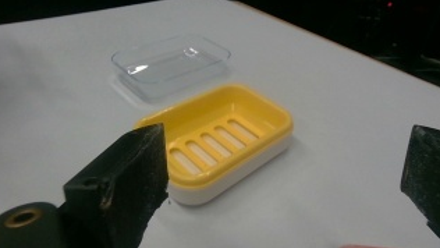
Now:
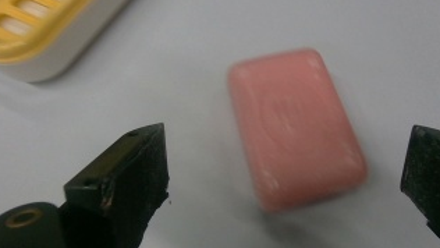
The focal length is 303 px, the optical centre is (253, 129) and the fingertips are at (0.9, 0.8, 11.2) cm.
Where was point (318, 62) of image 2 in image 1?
out of view
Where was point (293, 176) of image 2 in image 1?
out of view
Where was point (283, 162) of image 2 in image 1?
out of view
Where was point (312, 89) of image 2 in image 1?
out of view
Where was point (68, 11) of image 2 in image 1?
[231, 166]
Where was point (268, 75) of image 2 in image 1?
out of view
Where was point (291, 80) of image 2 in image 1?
out of view
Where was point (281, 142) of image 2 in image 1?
out of view
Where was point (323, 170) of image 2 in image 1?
out of view
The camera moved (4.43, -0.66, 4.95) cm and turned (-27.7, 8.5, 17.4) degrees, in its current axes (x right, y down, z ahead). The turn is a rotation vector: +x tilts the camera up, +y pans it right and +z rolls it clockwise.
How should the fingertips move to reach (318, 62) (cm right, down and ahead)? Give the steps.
Match in image 1: out of view, so can't triangulate
Depth by eye ≈ 16.2 cm
Right of the camera = (x - centre x) * depth / focal length = (318 - 253) * 16.2 / 303 = 3.5 cm
Down from the camera = (y - centre y) * depth / focal length = (62 - 129) * 16.2 / 303 = -3.6 cm
Offset = (right, down, depth) - fingertips = (3.5, -3.6, 16.2) - (0.9, 0.8, 11.2) = (2.6, -4.4, 5.0) cm
If I closed now, would that point be between the fingertips? no
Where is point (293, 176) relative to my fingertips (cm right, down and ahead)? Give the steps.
Match in image 1: out of view, so can't triangulate
Depth by eye ≈ 13.3 cm
Right of the camera = (x - centre x) * depth / focal length = (293 - 253) * 13.3 / 303 = 1.8 cm
Down from the camera = (y - centre y) * depth / focal length = (176 - 129) * 13.3 / 303 = 2.1 cm
Offset = (right, down, depth) - fingertips = (1.8, 2.1, 13.3) - (0.9, 0.8, 11.2) = (0.9, 1.3, 2.1) cm
If I closed now, would that point be between the fingertips? no
